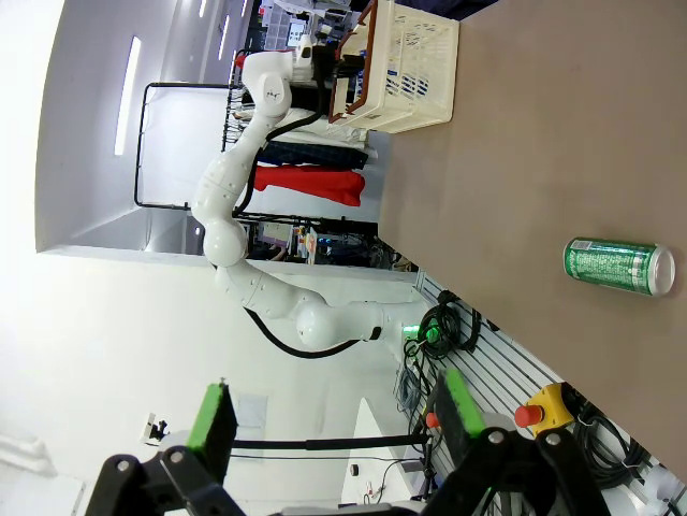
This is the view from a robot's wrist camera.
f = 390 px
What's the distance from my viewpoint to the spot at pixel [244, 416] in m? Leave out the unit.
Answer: 2.0
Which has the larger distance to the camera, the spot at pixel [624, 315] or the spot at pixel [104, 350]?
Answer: spot at pixel [104, 350]
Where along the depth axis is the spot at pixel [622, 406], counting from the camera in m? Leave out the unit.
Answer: 0.3
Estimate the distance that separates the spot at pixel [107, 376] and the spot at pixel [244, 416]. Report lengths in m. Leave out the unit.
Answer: 0.8
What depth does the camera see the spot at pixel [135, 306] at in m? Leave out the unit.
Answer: 1.8
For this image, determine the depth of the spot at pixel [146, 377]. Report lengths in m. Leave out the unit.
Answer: 1.9
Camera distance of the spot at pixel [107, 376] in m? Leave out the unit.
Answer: 1.8
